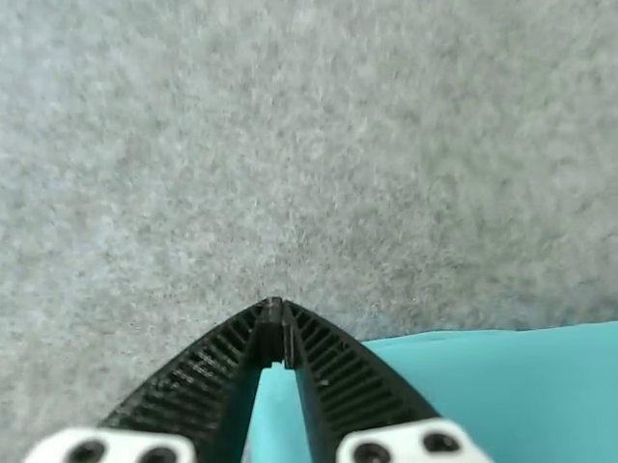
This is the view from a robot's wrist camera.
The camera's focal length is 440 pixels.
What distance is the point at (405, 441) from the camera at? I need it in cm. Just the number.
7
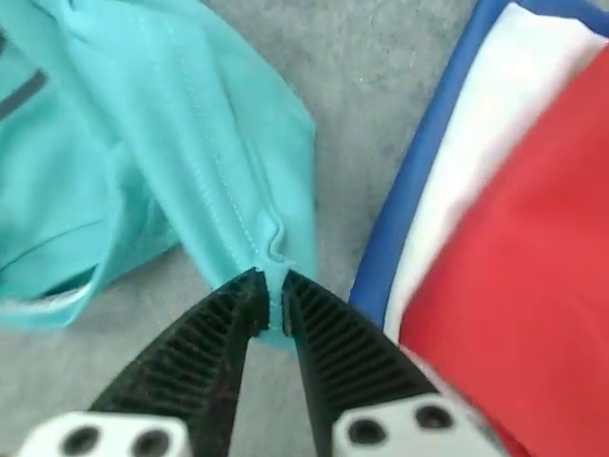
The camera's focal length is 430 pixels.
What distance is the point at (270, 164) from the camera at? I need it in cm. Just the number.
15
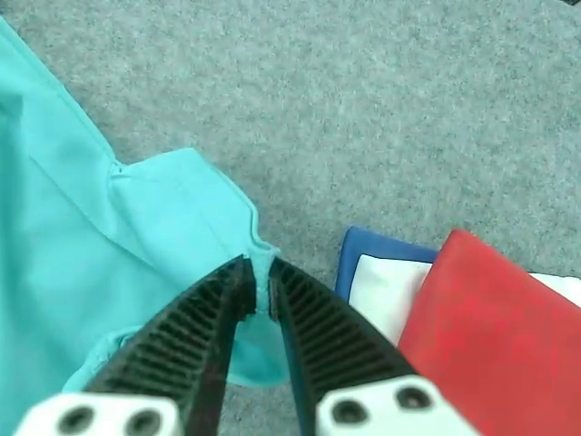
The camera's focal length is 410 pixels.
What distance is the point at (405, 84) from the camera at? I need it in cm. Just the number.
26
